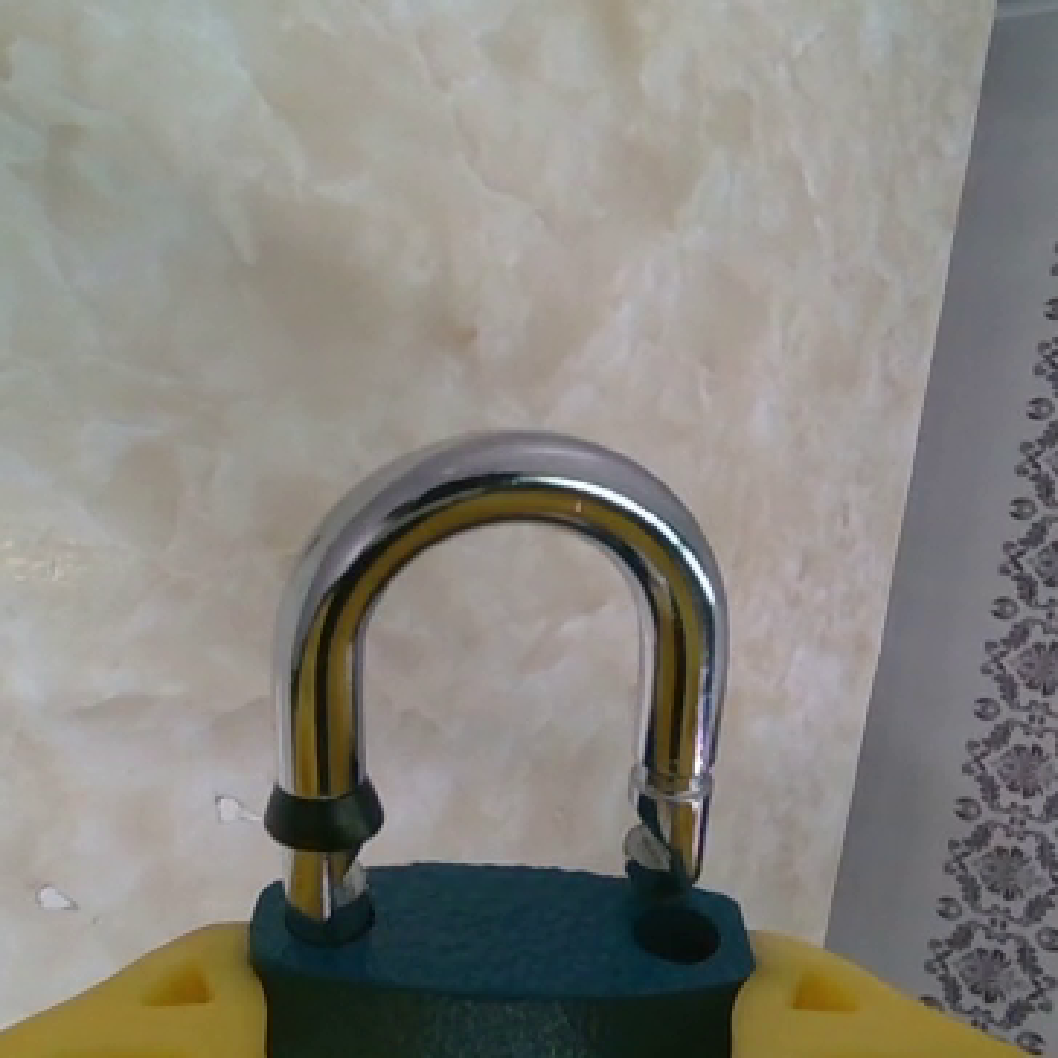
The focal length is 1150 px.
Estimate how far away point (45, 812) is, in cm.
26.3
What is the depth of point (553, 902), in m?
0.088
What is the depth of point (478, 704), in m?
0.378
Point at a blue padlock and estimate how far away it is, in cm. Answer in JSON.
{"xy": [501, 1047], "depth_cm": 7.6}
